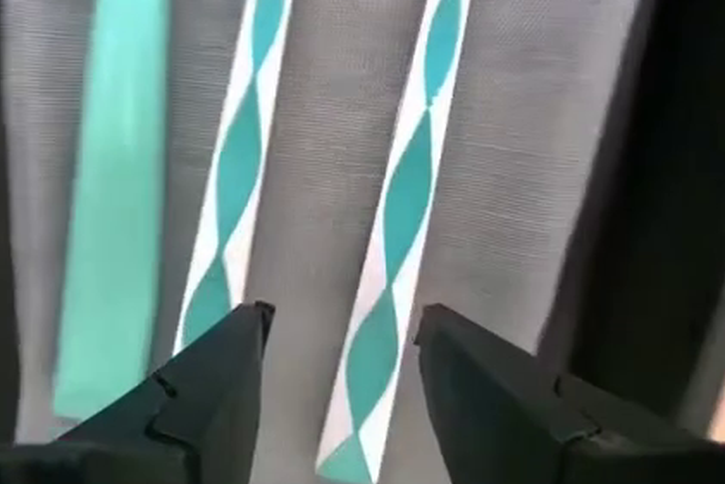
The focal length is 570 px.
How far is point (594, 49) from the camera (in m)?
0.098
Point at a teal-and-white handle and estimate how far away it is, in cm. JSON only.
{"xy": [362, 398], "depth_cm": 12.1}
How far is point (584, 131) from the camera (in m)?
0.103
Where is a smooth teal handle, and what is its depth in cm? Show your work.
Location: (109, 293)
Opposite edges: (76, 171), (162, 179)
Size in pixels = sqrt((162 - 76)^2 + (179 - 171)^2) = 86 px
True size ≈ 1.7 cm
Distance from the camera = focal length * true size / size in pixels = 570 * 1.7 / 86 = 11.3 cm
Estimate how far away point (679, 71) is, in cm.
10.2
